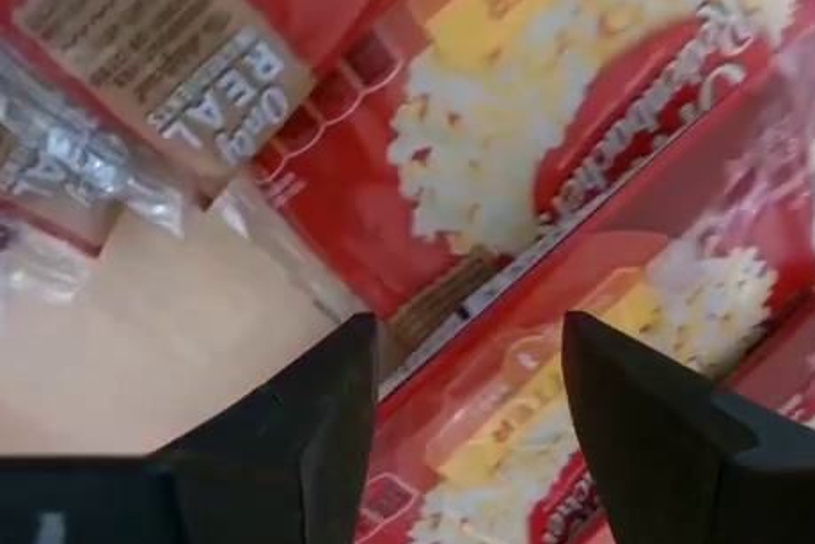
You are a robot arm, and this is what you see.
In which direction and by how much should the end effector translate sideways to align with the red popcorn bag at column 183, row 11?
Looks like 2.0 in to the left.
